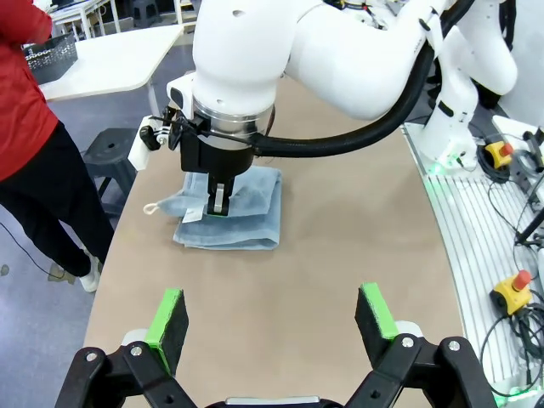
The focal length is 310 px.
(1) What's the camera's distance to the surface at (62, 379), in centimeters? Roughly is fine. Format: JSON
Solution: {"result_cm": 103}
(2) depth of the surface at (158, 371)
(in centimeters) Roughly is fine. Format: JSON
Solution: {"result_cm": 8}
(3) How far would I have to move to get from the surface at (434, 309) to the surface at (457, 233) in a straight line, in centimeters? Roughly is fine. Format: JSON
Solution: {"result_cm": 36}
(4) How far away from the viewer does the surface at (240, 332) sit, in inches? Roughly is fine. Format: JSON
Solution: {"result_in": 16}
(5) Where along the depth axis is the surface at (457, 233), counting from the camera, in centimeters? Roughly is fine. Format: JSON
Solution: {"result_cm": 70}
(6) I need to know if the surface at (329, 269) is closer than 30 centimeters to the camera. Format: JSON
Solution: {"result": false}
